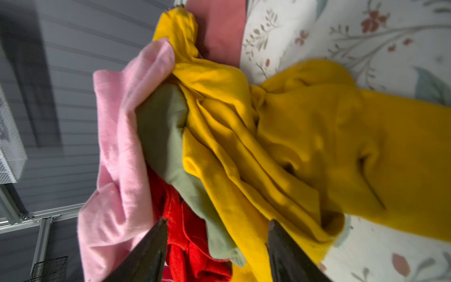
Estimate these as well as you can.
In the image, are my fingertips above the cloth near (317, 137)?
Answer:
No.
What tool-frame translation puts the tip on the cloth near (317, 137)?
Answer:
2.6 inches to the right, 1.6 inches up and 1.1 inches forward, relative to the hand.
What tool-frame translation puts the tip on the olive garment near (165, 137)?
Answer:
2.1 inches to the left, 0.4 inches up and 3.7 inches forward, relative to the hand.
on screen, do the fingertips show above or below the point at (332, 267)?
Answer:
In the photo, the fingertips are above the point at (332, 267).
